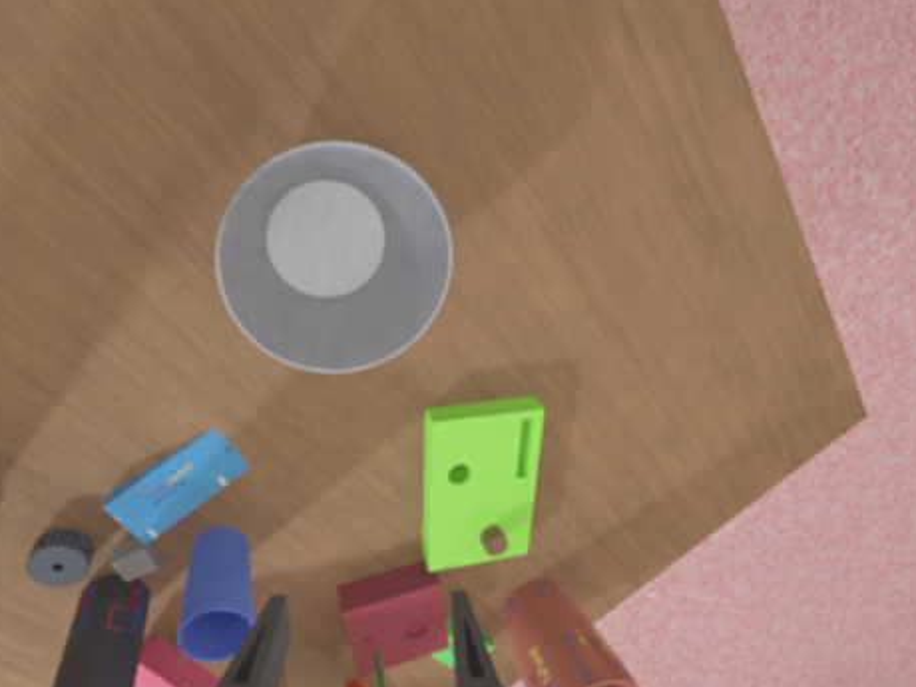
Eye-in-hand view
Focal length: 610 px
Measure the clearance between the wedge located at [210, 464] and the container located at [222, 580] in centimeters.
2.9
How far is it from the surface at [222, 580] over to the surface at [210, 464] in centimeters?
8.8
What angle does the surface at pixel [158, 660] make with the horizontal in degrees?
89
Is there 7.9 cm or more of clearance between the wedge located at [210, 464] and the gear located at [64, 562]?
No.
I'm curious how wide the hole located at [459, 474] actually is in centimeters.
2.2
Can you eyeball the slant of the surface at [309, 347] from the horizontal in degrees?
70
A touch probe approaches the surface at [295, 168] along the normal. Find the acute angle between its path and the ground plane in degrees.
27
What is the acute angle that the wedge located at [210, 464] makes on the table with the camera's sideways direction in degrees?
27
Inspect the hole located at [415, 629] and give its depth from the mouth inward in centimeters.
0.6
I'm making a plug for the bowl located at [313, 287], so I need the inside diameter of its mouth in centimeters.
14.0
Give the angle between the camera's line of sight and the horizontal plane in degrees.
61
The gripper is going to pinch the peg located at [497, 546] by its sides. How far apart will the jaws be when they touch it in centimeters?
2.3
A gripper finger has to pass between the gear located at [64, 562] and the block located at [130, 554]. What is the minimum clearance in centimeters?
1.5
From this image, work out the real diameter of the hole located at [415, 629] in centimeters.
2.3
